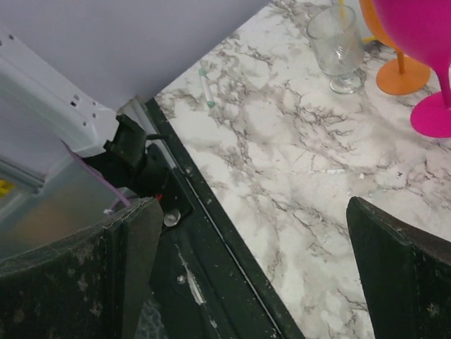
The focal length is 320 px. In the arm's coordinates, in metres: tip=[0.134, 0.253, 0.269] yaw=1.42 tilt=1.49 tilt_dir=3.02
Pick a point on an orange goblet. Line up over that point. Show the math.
Orange goblet: pixel (403, 75)
Spot straight below the gripper: (353, 310)
Error right in the image ≈ 0.127 m
Error up in the image ≈ 0.308 m
Image right, in the arm's axes = (cos(yaw), sin(yaw)) = (cos(1.42), sin(1.42)) = (0.150, 0.989)
Image up, in the arm's axes = (-sin(yaw), cos(yaw)) = (-0.989, 0.150)
Move = error right * image right + error up * image up = 0.127 * (0.150, 0.989) + 0.308 * (-0.989, 0.150) = (-0.286, 0.172) m
New position = tip + move = (0.134, 0.253) + (-0.286, 0.172) = (-0.152, 0.425) m
Length of the move = sqrt((-0.286)^2 + 0.172^2) = 0.334 m
Lined up before the move (within 0.02 m)? 0.334 >= 0.02, so no
